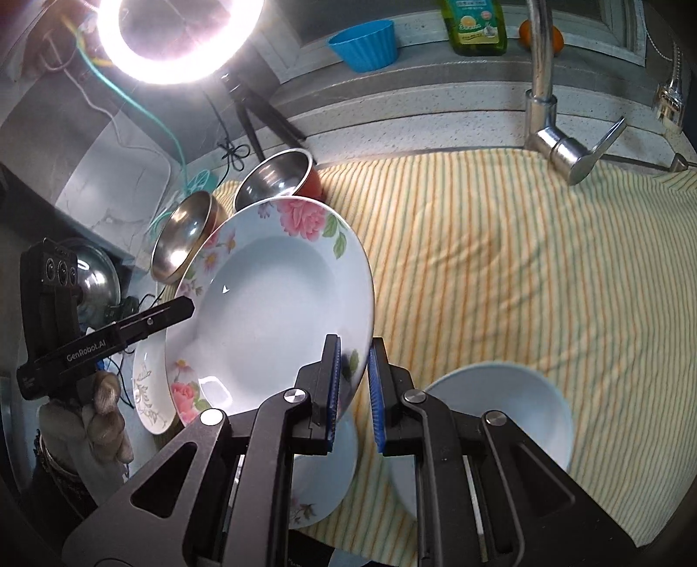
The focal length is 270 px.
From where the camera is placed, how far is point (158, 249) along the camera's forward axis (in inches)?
13.37

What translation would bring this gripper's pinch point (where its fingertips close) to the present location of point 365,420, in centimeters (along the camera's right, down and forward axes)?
(1.1, 8.1, 6.8)

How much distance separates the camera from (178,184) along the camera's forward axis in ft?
2.01

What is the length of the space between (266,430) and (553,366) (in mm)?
203

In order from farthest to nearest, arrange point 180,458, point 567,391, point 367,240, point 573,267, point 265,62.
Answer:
point 265,62
point 367,240
point 573,267
point 567,391
point 180,458

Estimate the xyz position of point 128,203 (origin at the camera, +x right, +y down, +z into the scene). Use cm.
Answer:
(-55.5, -18.3, 48.6)

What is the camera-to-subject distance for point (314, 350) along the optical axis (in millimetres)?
150

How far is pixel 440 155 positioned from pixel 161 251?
416 millimetres

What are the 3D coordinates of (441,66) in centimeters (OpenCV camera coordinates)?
(13.4, -30.7, 28.7)

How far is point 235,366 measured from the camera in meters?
0.17

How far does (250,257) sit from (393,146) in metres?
0.28

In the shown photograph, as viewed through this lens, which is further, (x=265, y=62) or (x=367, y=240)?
(x=265, y=62)

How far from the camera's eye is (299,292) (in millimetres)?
169

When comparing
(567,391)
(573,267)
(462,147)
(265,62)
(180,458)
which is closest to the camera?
(180,458)

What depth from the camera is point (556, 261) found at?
18.0 cm

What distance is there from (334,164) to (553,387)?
0.39 meters

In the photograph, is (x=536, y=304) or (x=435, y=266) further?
(x=435, y=266)

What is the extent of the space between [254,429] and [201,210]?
372mm

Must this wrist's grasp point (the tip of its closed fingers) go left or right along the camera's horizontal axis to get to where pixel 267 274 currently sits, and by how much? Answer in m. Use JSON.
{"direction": "left", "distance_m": 0.060}

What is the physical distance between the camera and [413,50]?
0.33 meters

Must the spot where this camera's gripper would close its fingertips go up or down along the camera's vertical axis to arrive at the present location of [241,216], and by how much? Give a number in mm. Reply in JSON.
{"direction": "up", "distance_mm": 81}

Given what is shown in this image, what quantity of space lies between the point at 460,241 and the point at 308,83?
0.42 meters

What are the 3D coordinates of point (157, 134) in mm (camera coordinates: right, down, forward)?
(-502, -369, 496)

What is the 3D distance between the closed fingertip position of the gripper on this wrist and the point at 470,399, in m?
0.08

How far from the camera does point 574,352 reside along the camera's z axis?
0.15 meters

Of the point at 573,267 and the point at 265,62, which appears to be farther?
the point at 265,62

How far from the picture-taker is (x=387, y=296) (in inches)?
9.16
